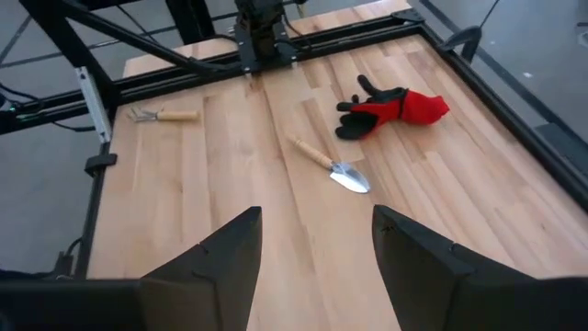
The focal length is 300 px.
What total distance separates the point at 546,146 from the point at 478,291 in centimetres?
56.0

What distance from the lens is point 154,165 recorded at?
0.56 meters

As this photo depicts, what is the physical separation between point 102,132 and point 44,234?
4.348ft

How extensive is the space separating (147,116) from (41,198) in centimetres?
152.5

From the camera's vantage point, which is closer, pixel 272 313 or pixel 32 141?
pixel 272 313

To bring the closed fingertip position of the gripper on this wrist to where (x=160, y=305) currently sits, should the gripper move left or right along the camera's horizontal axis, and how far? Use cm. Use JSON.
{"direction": "left", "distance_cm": 2.7}

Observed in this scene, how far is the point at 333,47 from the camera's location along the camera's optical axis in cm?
69.1

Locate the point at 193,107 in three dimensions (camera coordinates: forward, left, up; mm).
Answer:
(643, 214, 132)

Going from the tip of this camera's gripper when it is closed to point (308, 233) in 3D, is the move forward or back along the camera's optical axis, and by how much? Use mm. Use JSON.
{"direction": "forward", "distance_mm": 336}

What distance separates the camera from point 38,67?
2.55m

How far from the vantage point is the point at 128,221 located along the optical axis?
49.5 centimetres

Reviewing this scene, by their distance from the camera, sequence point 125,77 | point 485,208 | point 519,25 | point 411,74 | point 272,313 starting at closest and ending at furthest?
1. point 272,313
2. point 485,208
3. point 411,74
4. point 125,77
5. point 519,25

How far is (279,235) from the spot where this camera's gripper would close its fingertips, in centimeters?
35.0

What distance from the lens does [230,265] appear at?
65mm

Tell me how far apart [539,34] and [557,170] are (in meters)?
2.26

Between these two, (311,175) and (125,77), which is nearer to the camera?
(311,175)

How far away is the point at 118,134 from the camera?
0.62m

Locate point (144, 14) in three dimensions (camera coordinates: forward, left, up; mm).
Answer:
(2839, 1420, 1482)

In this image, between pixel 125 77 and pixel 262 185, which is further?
pixel 125 77

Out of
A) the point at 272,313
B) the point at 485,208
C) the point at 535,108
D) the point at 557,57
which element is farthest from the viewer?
the point at 557,57

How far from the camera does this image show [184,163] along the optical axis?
0.55 m

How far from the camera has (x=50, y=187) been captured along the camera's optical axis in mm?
1696

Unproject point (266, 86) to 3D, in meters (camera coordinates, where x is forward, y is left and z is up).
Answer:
(0.654, 0.055, 0.178)

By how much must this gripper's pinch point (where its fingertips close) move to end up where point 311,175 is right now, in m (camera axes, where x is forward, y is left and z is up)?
(0.396, -0.023, 0.006)

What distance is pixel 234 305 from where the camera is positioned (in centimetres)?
7.0

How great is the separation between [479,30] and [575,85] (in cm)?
168.3

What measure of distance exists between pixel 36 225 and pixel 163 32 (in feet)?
5.93
